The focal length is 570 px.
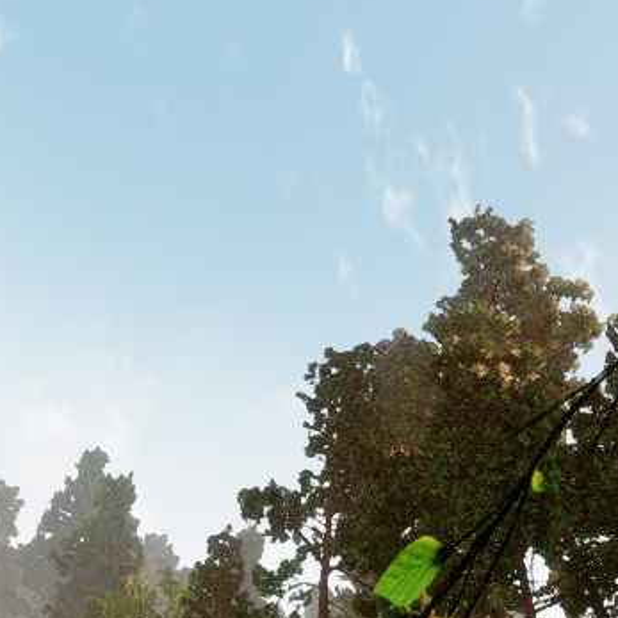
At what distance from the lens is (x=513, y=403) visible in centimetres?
3384

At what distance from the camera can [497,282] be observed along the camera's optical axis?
61.8 m

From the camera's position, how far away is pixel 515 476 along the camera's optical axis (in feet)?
100

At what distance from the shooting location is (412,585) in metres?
1.77

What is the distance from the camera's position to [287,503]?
4021 cm

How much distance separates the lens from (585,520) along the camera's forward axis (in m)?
29.5

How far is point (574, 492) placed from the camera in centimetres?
2808

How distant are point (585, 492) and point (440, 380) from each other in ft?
35.1

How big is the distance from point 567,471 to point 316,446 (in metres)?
22.9

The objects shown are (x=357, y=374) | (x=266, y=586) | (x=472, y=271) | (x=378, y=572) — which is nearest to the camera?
(x=378, y=572)

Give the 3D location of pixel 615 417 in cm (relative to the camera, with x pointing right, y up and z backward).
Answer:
(1826, -667, -3357)

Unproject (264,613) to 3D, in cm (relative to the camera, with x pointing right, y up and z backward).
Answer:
(-317, -2185, -3840)

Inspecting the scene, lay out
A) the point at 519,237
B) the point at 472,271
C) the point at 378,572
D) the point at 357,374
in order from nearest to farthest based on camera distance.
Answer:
1. the point at 378,572
2. the point at 357,374
3. the point at 472,271
4. the point at 519,237

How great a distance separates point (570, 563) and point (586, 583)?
423 cm

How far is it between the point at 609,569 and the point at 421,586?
1274 inches

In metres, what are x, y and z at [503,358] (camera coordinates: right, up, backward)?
(13.26, -3.65, -38.88)

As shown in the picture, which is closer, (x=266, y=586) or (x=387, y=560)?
(x=387, y=560)

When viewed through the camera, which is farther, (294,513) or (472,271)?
(472,271)

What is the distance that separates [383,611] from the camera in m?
32.2

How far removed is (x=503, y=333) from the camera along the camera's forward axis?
4945 centimetres

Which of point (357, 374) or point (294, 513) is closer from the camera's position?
point (294, 513)

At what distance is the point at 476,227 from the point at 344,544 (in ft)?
144

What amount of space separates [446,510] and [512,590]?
5.78 m
